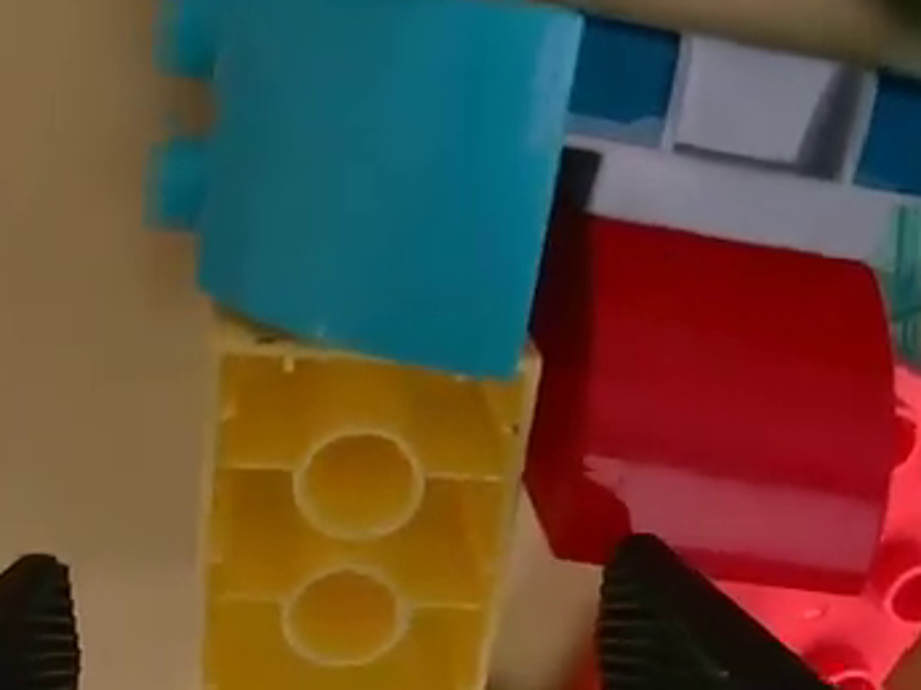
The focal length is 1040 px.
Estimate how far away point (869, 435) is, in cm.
10.5
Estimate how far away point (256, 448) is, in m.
0.107
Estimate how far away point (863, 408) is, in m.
0.105
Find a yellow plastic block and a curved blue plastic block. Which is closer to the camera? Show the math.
Yellow plastic block: pixel (352, 579), depth ≈ 11.6 cm
Curved blue plastic block: pixel (376, 163), depth ≈ 9.1 cm
Depths: 9.1 < 11.6
Closer: curved blue plastic block
